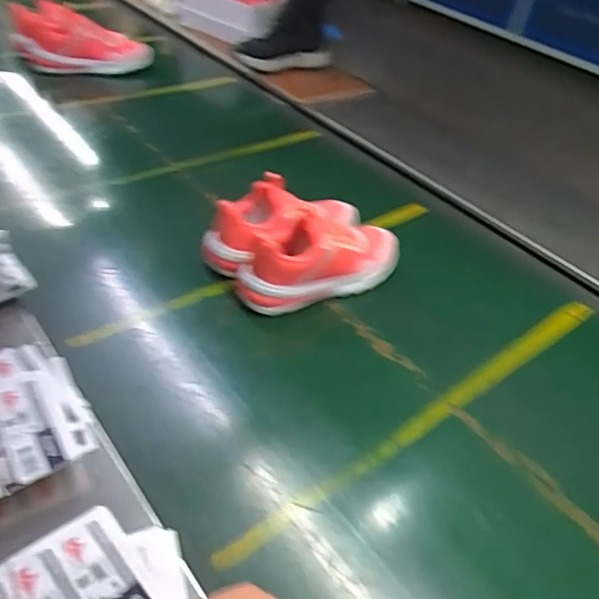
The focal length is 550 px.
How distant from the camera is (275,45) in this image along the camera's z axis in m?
1.487

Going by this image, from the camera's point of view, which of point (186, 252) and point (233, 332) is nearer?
point (233, 332)

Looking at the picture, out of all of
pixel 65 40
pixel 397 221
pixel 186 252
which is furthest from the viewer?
pixel 65 40

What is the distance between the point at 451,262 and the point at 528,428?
1.407 feet

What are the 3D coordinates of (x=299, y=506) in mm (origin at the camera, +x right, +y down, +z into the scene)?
(0, 218, 568)

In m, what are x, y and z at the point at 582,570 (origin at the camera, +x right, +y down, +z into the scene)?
(0.280, 0.268, 0.528)

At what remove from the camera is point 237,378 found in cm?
75.2

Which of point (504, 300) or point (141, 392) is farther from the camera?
point (504, 300)

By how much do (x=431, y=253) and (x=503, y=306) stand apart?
185 mm

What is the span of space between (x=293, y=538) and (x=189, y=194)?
0.744 m

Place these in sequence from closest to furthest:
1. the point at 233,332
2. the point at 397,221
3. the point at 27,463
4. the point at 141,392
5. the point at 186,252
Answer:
the point at 27,463, the point at 141,392, the point at 233,332, the point at 397,221, the point at 186,252

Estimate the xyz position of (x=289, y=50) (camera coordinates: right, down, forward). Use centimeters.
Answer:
(-2.7, -66.4, 147.4)

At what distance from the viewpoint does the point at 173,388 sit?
692mm

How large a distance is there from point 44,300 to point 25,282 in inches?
22.88

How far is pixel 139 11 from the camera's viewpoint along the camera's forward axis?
179.1 cm

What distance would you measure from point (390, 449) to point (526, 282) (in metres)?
0.583

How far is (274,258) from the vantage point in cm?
74.7

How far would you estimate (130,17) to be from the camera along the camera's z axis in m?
1.792

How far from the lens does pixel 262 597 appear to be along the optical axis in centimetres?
43.5

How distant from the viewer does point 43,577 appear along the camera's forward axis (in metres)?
0.465

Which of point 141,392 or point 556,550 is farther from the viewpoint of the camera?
point 141,392

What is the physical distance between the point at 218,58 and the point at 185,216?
617mm

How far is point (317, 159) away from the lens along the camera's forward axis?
1115mm
